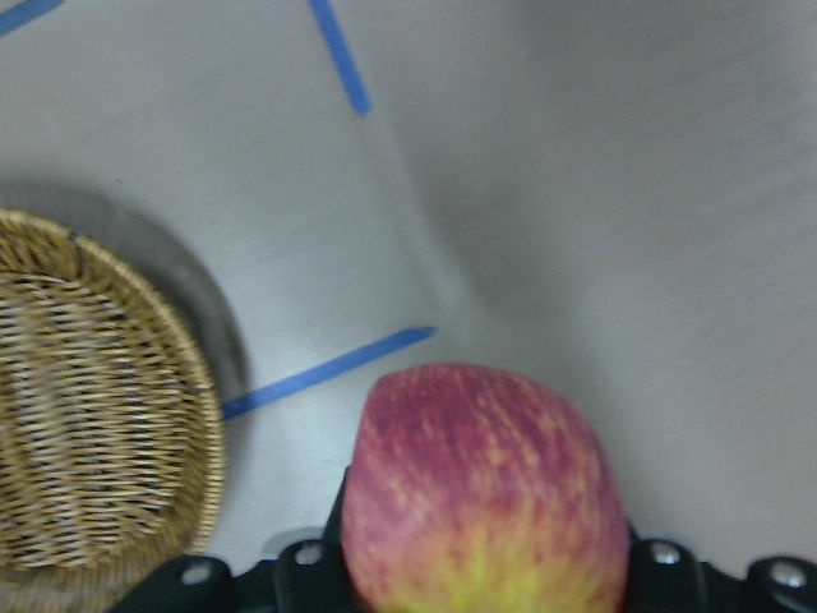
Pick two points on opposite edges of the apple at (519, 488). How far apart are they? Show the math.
Physical size: about 5.6 cm
Opposite edges: (346, 488), (617, 488)
Size in pixels = 617 - 346 = 271 px
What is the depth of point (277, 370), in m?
0.328
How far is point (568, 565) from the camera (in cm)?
10.6
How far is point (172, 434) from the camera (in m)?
0.315
